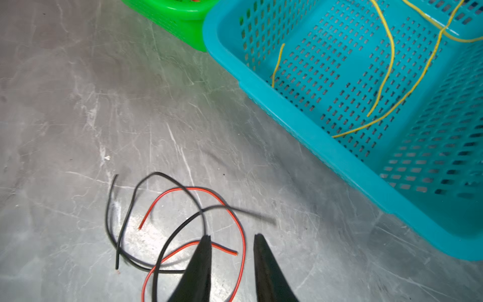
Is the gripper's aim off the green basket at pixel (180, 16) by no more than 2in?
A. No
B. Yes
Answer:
A
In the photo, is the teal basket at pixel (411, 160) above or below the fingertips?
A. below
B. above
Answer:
B
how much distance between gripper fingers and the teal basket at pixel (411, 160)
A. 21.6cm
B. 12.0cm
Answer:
A
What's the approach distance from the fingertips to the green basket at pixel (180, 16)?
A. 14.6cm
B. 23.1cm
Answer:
A
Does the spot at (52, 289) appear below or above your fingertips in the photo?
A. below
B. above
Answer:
A
